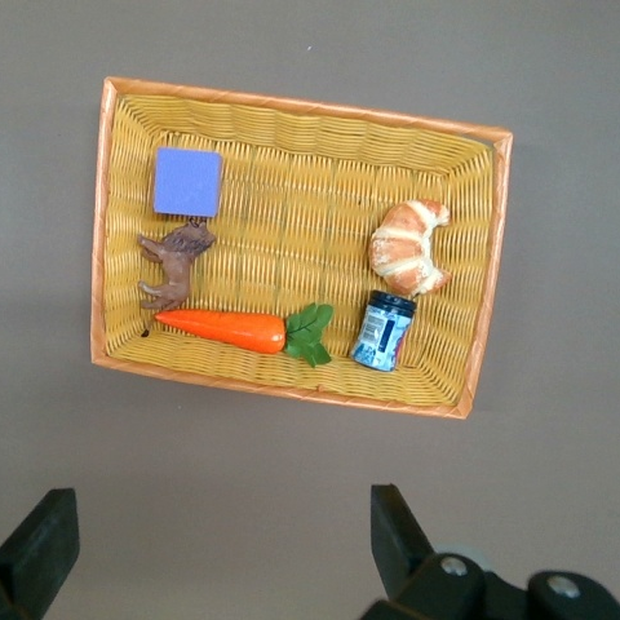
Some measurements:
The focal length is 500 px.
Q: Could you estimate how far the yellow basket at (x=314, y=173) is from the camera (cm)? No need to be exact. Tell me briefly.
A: The yellow basket at (x=314, y=173) sits 54 cm from the camera.
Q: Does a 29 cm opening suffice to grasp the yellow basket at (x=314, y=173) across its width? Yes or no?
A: No.
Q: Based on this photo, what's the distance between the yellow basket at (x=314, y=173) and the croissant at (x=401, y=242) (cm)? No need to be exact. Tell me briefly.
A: The distance of the yellow basket at (x=314, y=173) from the croissant at (x=401, y=242) is about 12 cm.
